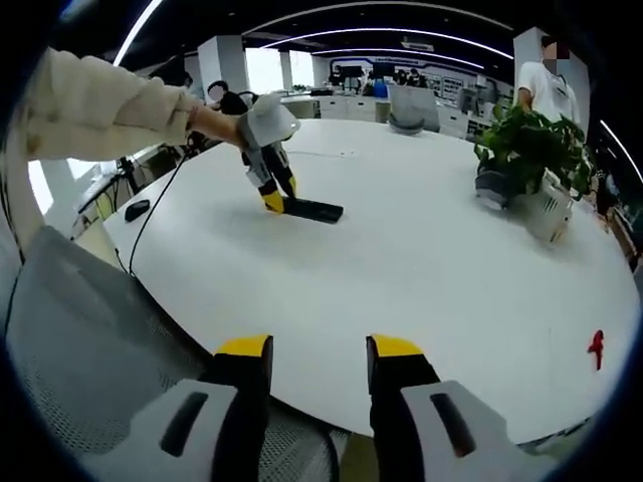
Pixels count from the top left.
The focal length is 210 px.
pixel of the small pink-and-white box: not found
